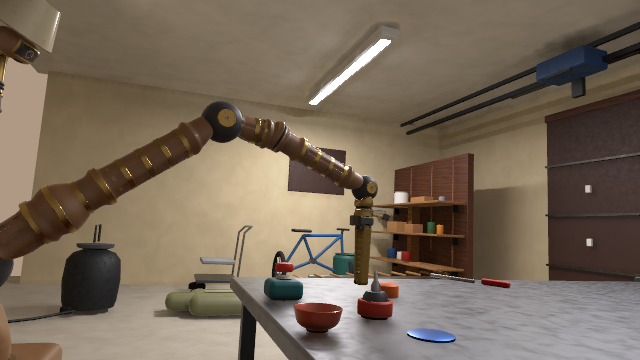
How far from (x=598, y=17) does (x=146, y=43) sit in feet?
17.374

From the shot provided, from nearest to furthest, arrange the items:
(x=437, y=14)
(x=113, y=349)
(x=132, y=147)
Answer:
(x=113, y=349), (x=437, y=14), (x=132, y=147)

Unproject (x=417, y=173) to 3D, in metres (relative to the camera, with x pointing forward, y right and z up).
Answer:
(7.598, 1.807, 0.120)

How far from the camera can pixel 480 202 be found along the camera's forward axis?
303.23 inches

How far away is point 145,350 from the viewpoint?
11.133 feet

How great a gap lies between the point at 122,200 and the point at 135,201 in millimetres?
199

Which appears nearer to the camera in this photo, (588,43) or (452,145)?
(588,43)

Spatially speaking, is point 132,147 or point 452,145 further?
point 452,145

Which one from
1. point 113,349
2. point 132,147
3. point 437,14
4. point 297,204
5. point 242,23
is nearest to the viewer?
point 113,349

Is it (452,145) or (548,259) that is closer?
(548,259)

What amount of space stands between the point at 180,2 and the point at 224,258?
367.1cm

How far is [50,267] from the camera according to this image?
251.58 inches

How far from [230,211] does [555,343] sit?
6.808 metres

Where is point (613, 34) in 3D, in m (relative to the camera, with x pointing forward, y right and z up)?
(4.185, 2.997, 1.486)

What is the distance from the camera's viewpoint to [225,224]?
7.330 metres

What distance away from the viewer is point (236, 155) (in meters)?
7.510

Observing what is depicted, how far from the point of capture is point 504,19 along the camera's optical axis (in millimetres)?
4351

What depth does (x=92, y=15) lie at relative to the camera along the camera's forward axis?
4.737 metres

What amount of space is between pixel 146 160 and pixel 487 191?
24.163 feet

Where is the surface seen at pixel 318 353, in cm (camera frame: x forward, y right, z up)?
(75.4, -0.3, -31.9)

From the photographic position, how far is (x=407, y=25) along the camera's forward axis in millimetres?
4585

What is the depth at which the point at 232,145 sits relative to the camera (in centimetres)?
750.3

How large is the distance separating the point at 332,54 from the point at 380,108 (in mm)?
2499
